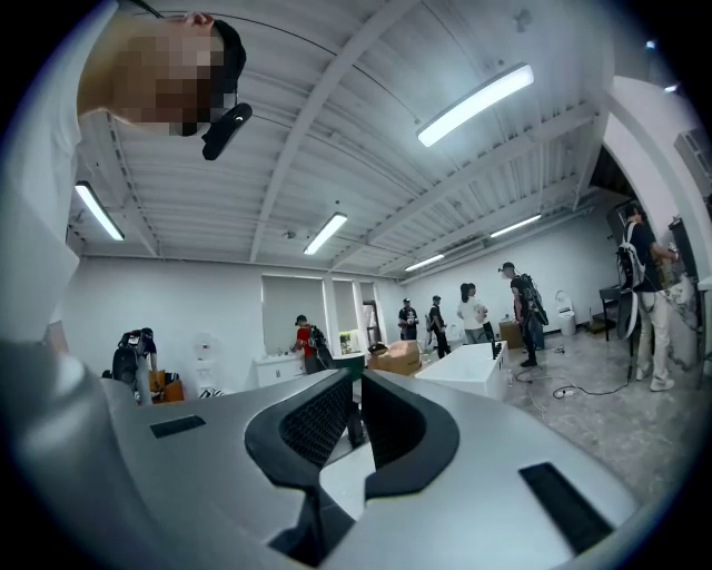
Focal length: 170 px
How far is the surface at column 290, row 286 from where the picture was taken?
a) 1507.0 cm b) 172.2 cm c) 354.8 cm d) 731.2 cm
c
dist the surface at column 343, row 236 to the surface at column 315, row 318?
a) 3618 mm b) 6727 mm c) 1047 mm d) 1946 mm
d
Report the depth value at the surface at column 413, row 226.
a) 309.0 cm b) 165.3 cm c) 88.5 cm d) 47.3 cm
a
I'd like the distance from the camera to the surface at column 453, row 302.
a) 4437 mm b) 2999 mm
a
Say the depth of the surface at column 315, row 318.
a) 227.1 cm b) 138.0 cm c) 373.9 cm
c
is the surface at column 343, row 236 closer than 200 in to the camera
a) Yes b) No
a
